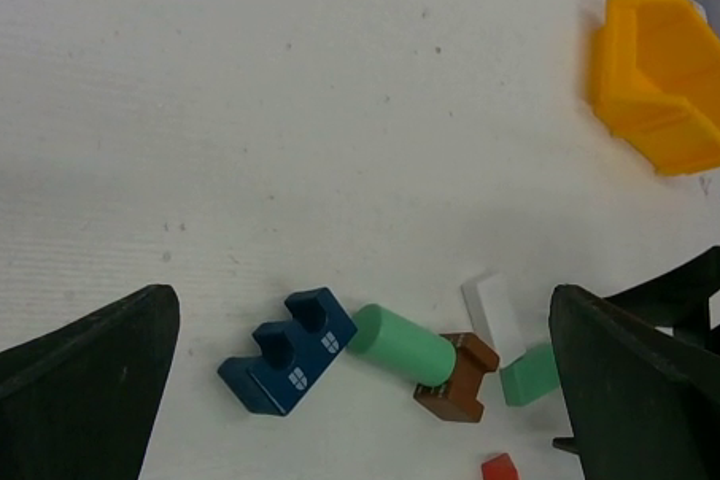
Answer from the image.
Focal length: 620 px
Query: Would 'it's to the right of the brown block @ [453, 402]' be a correct hint for locating the blue block @ [298, 347] in this photo?
Result: no
Query: If the white block @ [485, 293] were nudged slightly leftward in the image, would it get farther sideways from the blue block @ [298, 347]?
Result: no
Query: Making a collage where they overlap and the real depth order is kept, which of the blue block @ [298, 347] or the white block @ [485, 293] goes behind?
Result: the white block
Query: If a perception system reported the white block @ [485, 293]'s side relative to the gripper in the camera view with left and right swapped by a bug, which side would it report, right or left?
Result: left
